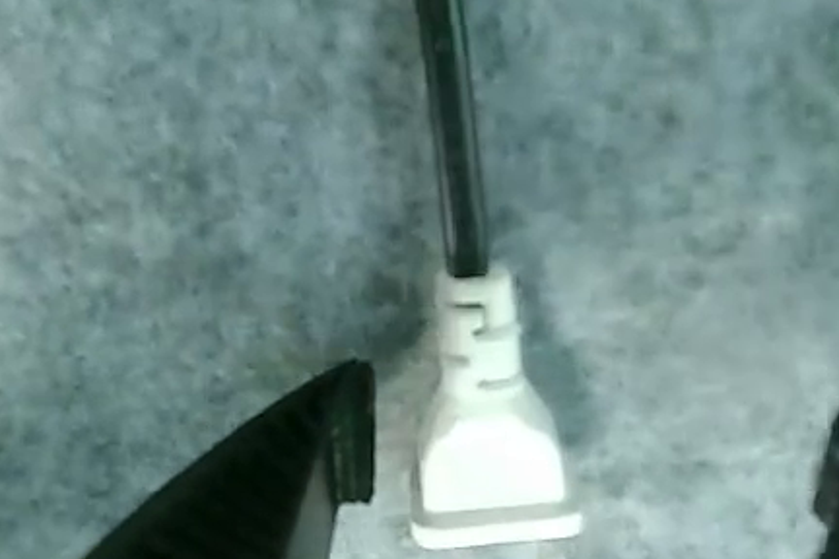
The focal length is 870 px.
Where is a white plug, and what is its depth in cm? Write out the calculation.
Pixel: (490, 484)
Edges: (475, 278), (498, 543)
Size in the image = √((498 − 475)² + (543 − 278)²) = 266 px
Real size ≈ 3.7 cm
Distance = focal length × real size / size in the image = 870 × 3.7 / 266 = 12.1 cm
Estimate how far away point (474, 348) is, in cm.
11.4
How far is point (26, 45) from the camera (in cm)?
10.3
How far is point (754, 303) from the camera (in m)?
0.118
